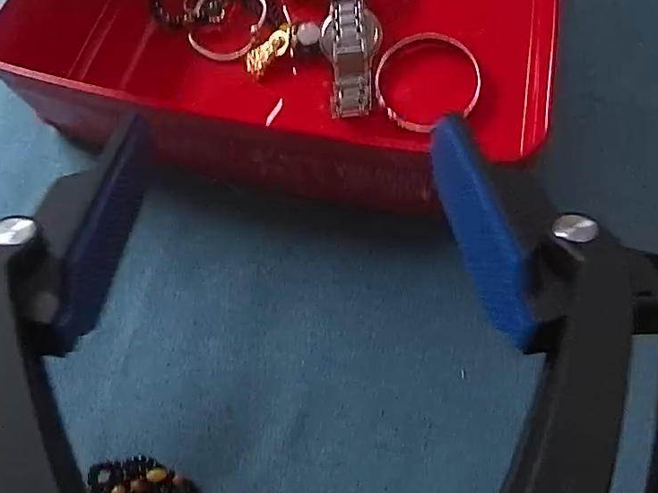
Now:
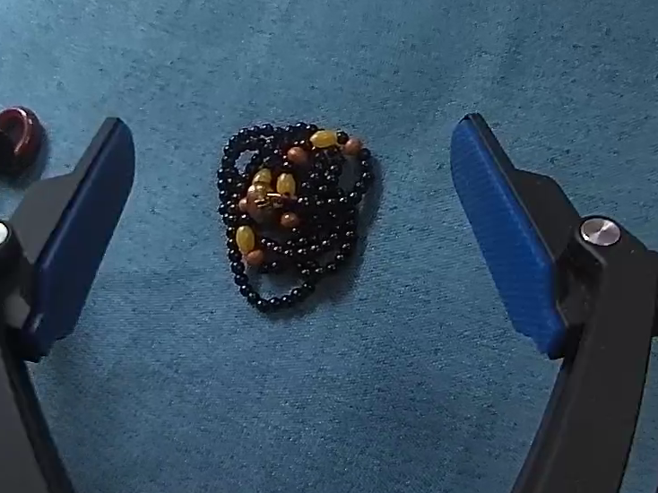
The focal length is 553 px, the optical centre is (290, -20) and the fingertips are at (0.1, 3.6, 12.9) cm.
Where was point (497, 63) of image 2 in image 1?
[286, 431]
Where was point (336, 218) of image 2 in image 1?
out of view
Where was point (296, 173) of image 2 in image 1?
out of view
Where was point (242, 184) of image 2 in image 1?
out of view
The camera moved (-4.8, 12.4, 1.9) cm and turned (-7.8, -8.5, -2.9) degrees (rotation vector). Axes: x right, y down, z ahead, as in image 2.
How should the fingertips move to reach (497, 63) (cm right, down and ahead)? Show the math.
Same point in image 1: (286, 431)
Lens distortion: too large to triangulate
Depth ≈ 16.1 cm
Right of the camera ≈ 6.4 cm
Down from the camera ≈ 2.6 cm
Offset = (right, down, depth) − fingertips = (6.4, 2.6, 16.1) − (0.1, 3.6, 12.9) = (6.3, -1.0, 3.2) cm
Between the fingers? no
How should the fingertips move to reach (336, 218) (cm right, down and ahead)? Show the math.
Same point in image 1: out of view, so can't triangulate
Depth ≈ 14.7 cm
Right of the camera ≈ 1.3 cm
Down from the camera ≈ 6.8 cm
Offset = (right, down, depth) − fingertips = (1.3, 6.8, 14.7) − (0.1, 3.6, 12.9) = (1.2, 3.2, 1.8) cm
Between the fingers? no
